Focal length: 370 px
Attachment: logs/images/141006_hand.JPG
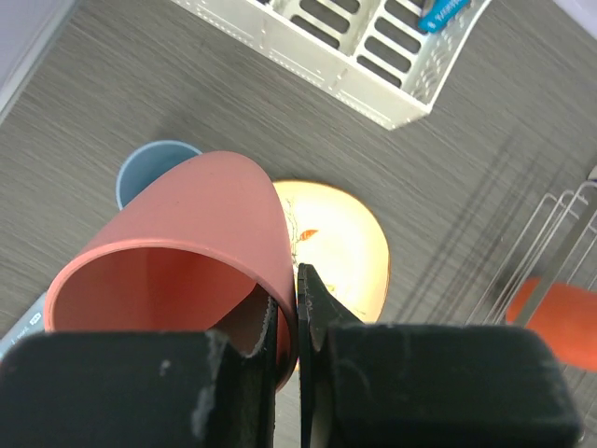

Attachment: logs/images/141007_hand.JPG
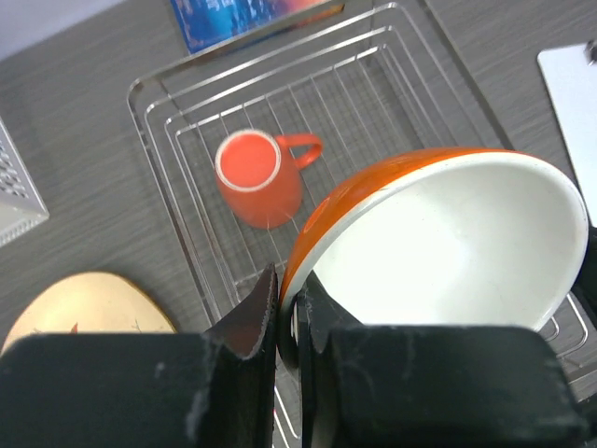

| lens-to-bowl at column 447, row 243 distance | 17.2 cm |
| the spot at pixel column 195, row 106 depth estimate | 46.3 cm |
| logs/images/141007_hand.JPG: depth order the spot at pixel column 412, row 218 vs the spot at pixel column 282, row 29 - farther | The spot at pixel column 282, row 29 |
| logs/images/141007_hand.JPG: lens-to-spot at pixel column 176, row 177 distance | 45.0 cm |
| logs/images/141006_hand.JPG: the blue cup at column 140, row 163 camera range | 27.8 cm |
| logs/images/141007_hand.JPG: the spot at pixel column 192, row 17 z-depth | 45.7 cm |
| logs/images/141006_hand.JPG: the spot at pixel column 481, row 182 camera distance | 42.8 cm |
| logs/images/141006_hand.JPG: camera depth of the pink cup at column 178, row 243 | 9.6 cm |
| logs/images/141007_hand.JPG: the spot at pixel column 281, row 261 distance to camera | 42.4 cm |
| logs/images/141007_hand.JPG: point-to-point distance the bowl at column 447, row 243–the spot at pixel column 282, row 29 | 40.4 cm |
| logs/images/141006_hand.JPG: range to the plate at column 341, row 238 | 39.7 cm |
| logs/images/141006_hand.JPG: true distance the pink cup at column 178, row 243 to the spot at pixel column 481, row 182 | 41.6 cm |
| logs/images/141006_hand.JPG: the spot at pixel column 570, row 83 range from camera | 43.5 cm |
